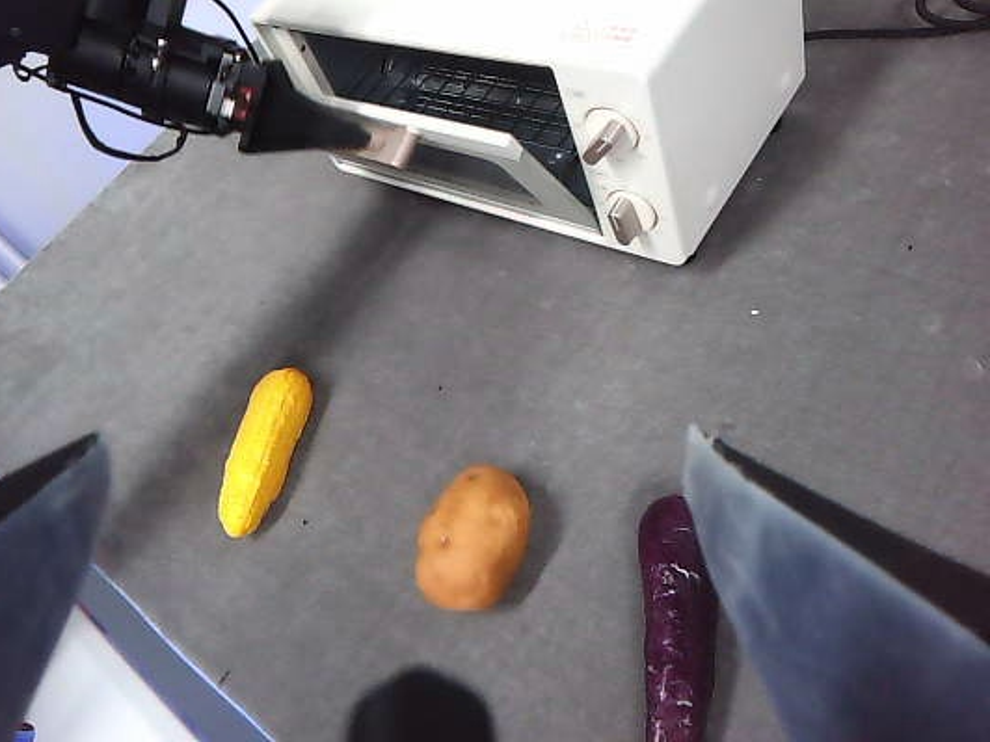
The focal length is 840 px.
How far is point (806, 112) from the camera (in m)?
0.672
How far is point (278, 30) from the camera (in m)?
0.679
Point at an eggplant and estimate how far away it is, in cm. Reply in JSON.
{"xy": [678, 588], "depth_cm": 45.8}
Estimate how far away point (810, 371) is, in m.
0.543
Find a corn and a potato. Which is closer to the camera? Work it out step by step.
Corn: pixel (280, 398), depth ≈ 64.2 cm
Potato: pixel (475, 529), depth ≈ 9.7 cm
Comparison: 9.7 < 64.2
Closer: potato
